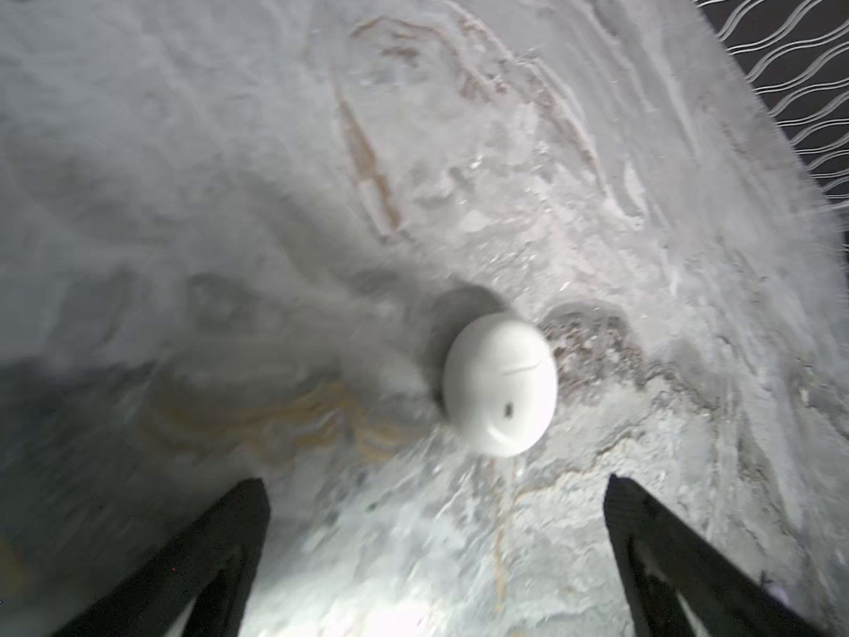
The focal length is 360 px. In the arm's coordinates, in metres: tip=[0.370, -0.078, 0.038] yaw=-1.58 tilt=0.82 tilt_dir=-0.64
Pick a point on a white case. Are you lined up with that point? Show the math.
White case: pixel (500, 384)
Where the gripper would land, going straight down: (384, 474)
Offset right in the picture: about 0.035 m
Offset up in the picture: about 0.027 m
Picture right, in the arm's axes = (cos(yaw), sin(yaw)) = (cos(-1.58), sin(-1.58)) = (-0.009, -1.000)
Picture up, in the arm's axes = (-sin(yaw), cos(yaw)) = (1.000, -0.009)
Move = offset right * picture right + offset up * picture up = 0.035 * (-0.009, -1.000) + 0.027 * (1.000, -0.009) = (0.027, -0.035) m
New position = tip + move = (0.370, -0.078) + (0.027, -0.035) = (0.397, -0.113) m
Length of the move = sqrt(0.027^2 + (-0.035)^2) = 0.044 m
Lined up (within 0.02 m)? 0.044 >= 0.02, so no
